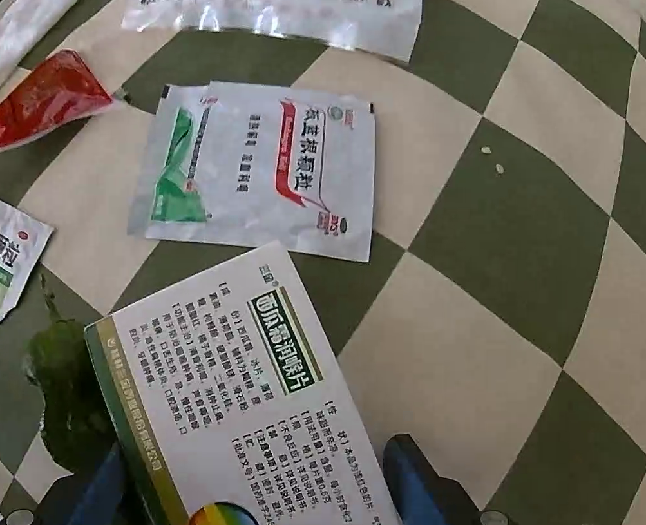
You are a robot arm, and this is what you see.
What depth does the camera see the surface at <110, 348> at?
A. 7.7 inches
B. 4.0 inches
B.
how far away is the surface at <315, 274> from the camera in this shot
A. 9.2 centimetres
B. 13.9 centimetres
B.
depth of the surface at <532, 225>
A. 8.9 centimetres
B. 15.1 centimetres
B.
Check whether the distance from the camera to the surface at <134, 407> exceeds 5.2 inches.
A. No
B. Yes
A.
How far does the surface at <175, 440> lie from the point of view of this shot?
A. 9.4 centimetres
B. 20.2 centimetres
A.
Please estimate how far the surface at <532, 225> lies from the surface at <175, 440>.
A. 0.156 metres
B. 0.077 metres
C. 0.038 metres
A.
